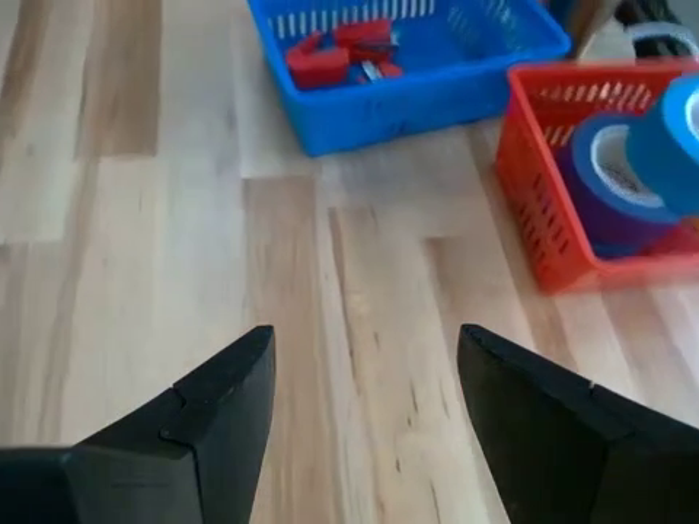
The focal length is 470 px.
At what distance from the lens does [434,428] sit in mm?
207

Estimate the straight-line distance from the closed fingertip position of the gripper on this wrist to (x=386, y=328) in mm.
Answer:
117

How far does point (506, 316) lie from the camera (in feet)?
0.774

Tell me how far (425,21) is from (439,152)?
0.110m

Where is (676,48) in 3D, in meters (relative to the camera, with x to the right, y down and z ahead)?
(0.216, -0.141, 0.319)

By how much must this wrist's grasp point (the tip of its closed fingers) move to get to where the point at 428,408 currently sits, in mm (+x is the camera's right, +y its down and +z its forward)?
(29, 47, 102)

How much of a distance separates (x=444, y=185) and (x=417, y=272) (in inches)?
2.31

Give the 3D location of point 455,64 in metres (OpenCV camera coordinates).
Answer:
(0.068, -0.128, 0.308)

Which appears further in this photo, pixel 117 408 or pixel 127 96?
pixel 127 96

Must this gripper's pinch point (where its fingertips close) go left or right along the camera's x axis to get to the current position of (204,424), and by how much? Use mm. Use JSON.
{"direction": "left", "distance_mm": 25}

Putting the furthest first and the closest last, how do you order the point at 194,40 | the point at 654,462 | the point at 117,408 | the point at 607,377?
the point at 194,40, the point at 607,377, the point at 117,408, the point at 654,462

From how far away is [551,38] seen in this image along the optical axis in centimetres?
25.1

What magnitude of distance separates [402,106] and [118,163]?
0.154 meters

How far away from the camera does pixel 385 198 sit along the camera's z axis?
0.259 m

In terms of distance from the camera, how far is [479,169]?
276 mm

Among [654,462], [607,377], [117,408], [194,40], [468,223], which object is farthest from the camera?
[194,40]

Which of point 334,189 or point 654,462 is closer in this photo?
point 654,462

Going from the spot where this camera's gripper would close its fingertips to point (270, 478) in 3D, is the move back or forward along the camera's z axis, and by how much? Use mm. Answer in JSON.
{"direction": "forward", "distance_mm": 80}

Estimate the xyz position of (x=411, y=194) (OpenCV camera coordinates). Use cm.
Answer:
(3.4, -3.7, 26.2)

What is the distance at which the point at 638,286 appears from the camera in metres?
0.253

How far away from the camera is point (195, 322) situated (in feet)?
0.704

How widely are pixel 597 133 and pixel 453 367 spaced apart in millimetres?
130

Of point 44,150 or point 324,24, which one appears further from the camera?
point 324,24

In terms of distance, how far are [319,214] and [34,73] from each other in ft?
0.627

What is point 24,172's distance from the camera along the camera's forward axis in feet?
0.779

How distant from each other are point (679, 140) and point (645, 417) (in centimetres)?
17.6

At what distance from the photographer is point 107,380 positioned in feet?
0.649
